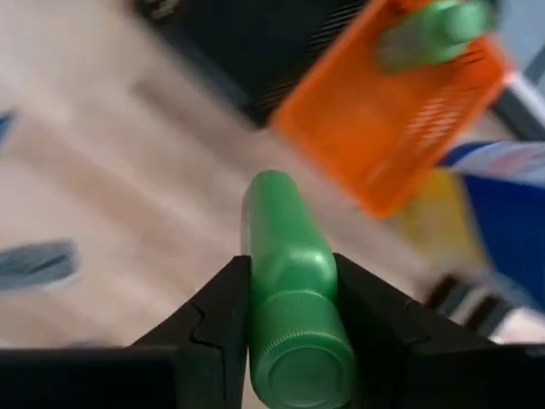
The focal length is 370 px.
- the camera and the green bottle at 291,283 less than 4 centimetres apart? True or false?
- False.
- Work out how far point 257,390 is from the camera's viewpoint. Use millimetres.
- ~74 millimetres.
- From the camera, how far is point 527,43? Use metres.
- ~0.365 metres.
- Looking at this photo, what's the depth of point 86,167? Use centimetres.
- ~27.3 centimetres.
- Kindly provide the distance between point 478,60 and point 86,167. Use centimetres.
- ~30.5 centimetres.
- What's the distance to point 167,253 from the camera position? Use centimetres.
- ~30.5 centimetres.
